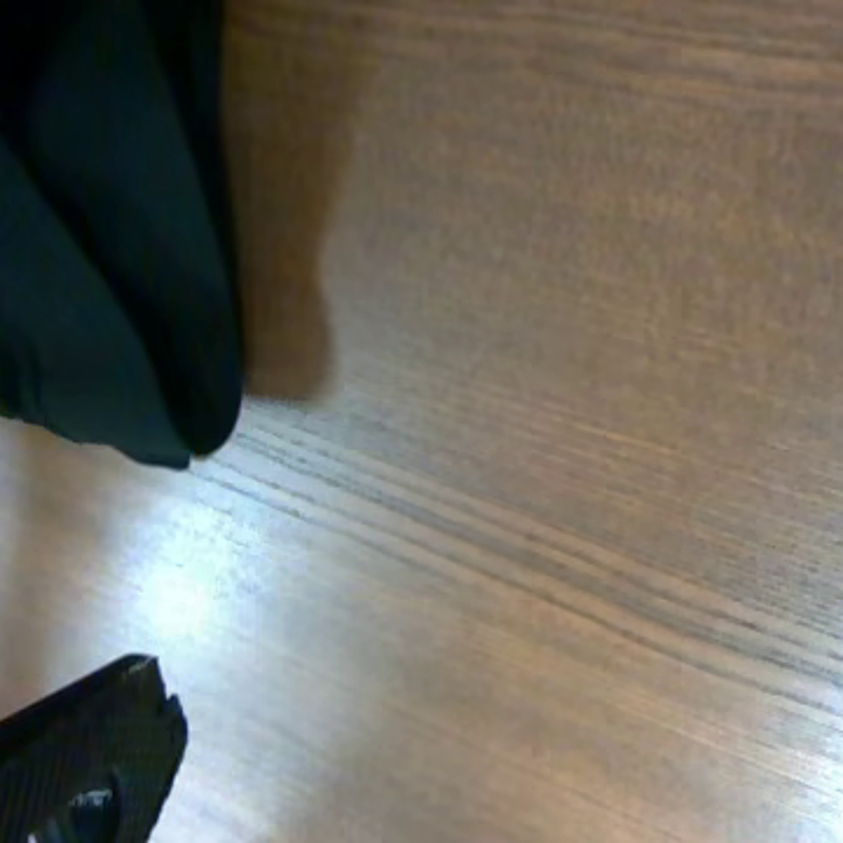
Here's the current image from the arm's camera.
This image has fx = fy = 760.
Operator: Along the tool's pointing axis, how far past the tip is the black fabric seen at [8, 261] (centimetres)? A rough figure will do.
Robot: 19
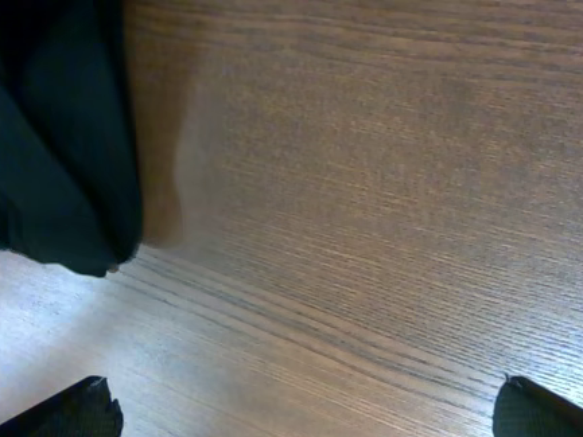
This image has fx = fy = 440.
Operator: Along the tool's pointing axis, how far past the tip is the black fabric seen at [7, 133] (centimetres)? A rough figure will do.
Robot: 19
